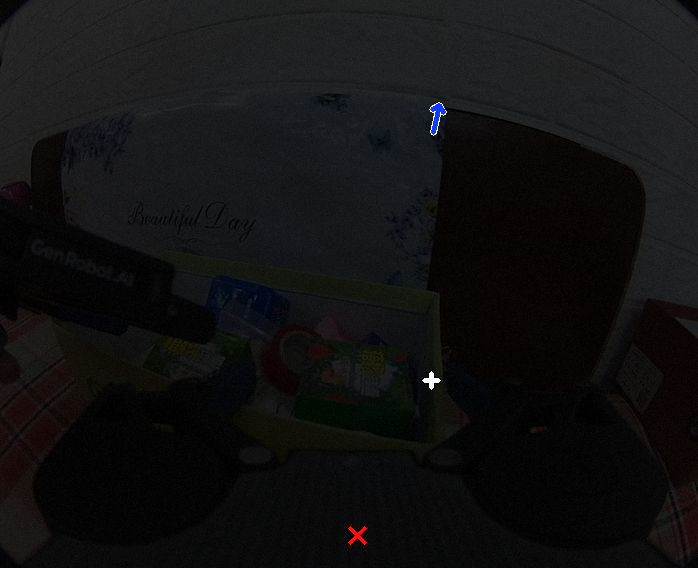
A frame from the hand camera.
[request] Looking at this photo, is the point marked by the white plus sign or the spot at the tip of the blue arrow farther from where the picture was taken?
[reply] spot at the tip of the blue arrow
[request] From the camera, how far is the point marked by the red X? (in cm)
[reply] 3.8
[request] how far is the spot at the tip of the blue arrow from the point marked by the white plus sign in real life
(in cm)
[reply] 20.3
